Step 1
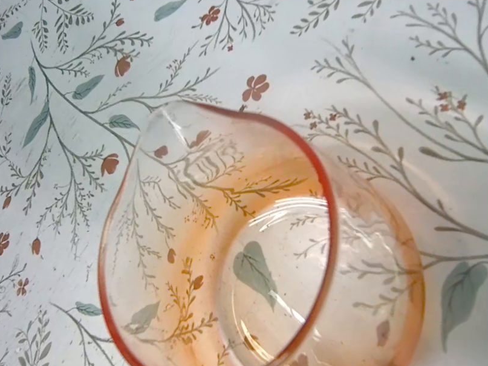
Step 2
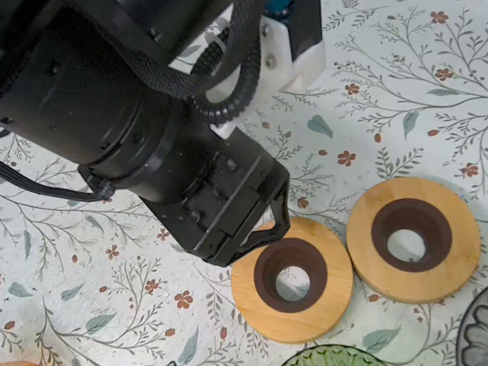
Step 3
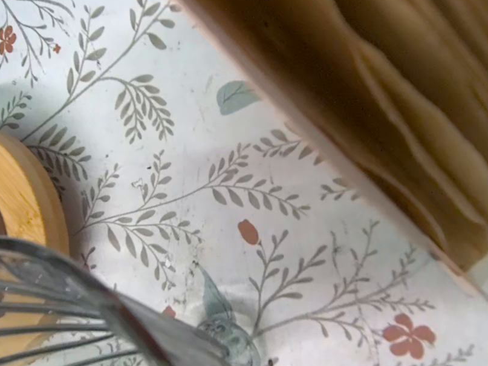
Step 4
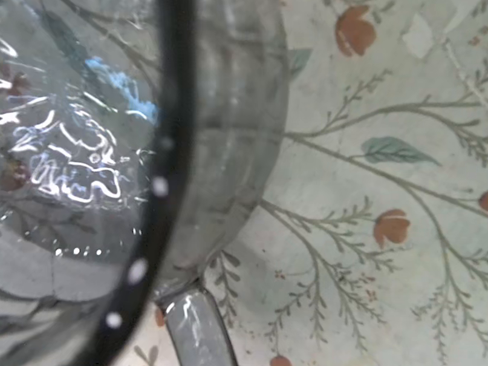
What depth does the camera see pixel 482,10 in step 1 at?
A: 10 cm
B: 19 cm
B

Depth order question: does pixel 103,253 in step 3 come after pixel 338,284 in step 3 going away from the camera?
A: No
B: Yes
B

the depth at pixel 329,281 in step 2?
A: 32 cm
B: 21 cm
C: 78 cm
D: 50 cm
A

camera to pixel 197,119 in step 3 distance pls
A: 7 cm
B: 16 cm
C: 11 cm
B

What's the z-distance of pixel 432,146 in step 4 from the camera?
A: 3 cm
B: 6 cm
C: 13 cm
C

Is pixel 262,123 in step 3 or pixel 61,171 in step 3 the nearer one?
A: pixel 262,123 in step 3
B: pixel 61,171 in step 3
A

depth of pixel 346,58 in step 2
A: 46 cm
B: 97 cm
A

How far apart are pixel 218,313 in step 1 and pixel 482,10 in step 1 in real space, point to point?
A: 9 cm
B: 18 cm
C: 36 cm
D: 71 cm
B

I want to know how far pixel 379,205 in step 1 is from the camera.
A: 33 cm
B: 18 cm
B

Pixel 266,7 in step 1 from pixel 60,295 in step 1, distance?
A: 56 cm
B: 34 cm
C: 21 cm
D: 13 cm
C

